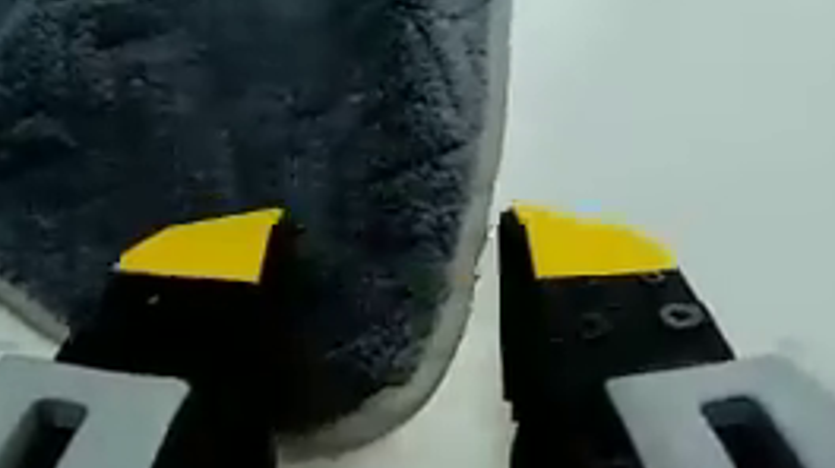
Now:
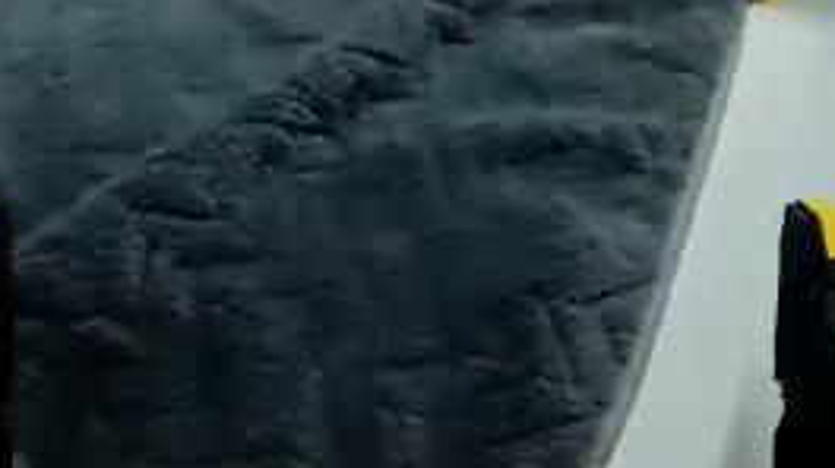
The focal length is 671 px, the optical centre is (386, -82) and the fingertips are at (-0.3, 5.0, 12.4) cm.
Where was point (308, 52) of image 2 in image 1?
out of view
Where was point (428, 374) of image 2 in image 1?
[327, 120]
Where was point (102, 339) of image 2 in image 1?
[38, 136]
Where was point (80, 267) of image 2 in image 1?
[7, 70]
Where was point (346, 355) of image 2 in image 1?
[252, 112]
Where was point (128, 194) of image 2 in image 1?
out of view
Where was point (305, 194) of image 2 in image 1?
out of view
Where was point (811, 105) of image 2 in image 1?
out of view
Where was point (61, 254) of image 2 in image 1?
out of view
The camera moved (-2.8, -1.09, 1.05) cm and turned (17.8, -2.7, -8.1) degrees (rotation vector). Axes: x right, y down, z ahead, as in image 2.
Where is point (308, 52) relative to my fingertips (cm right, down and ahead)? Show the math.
In image 1: out of view, so can't triangulate
Depth ≈ 25.9 cm
Right of the camera = (x - centre x) * depth / focal length = (308 - 386) * 25.9 / 671 = -3.0 cm
Down from the camera = (y - centre y) * depth / focal length = (52 - (-82)) * 25.9 / 671 = 5.2 cm
Offset = (right, down, depth) - fingertips = (-3.0, 5.2, 25.9) - (-0.3, 5.0, 12.4) = (-2.7, 0.2, 13.5) cm
Between the fingers? no
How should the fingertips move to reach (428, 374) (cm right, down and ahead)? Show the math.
In image 1: (327, 120)
Lens distortion: too large to triangulate
Depth ≈ 13.3 cm
Right of the camera ≈ 1.0 cm
Down from the camera ≈ 10.9 cm
Offset = (right, down, depth) - fingertips = (1.0, 10.9, 13.3) - (-0.3, 5.0, 12.4) = (1.3, 5.9, 0.9) cm
Between the fingers? no
